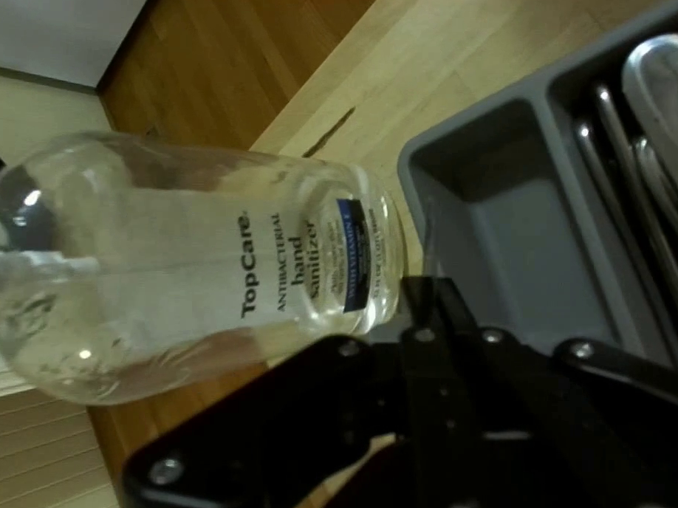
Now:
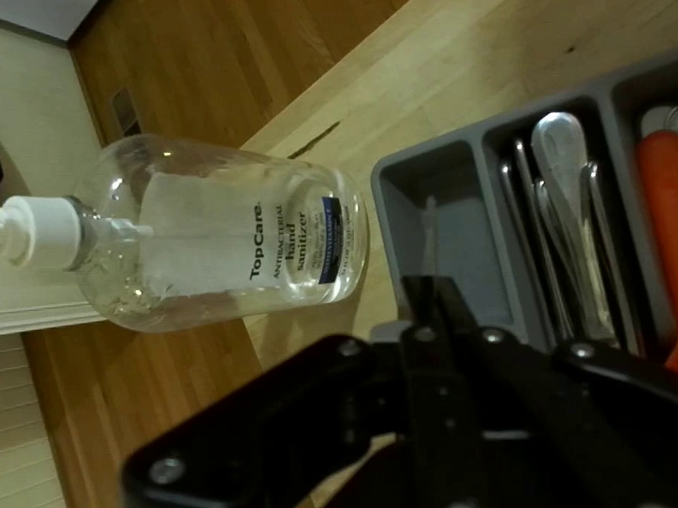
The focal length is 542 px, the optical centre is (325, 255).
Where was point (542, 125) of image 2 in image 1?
[636, 58]
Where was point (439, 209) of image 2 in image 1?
[495, 199]
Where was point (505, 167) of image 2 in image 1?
[584, 129]
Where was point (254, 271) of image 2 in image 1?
[247, 305]
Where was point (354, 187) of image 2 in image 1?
[381, 187]
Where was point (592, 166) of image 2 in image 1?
out of view
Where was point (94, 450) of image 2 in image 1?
hidden
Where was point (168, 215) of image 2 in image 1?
[111, 240]
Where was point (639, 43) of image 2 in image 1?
out of view
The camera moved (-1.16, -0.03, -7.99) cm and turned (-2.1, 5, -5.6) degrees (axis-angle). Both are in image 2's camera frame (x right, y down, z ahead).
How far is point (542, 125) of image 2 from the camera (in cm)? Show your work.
Same point in image 1: (636, 58)
Lens distortion: small
Without the rotation = (636, 58) rotated by (2.1, -5, 5.6) degrees = (597, 73)
Shift in x = 597 - 542 = 55 px
Pixels from centre = 597 - 325 = 272 px
Depth = (focal length * move right - pixels from centre * move ahead) / shift = (542 * (-1.16) - 272 * (-7.99)) / 55 = (-628.72 - (-2173.28)) / 55 = 1544.56 / 55 = 28.1 cm
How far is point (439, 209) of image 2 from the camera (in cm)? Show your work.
Same point in image 1: (495, 199)
Lens distortion: small
Without the rotation = (495, 199) rotated by (2.1, -5, 5.6) degrees = (450, 195)
Shift in y = 195 - 209 = -14 px
Pixels from centre = 195 - 255 = -60 px
Depth = (focal length * move down - pixels from centre * move ahead) / shift = (542 * (-0.03) - (-60) * (-7.99)) / (-14) = (-16.26 - 479.4) / (-14) = -495.66 / (-14) = 35.4 cm
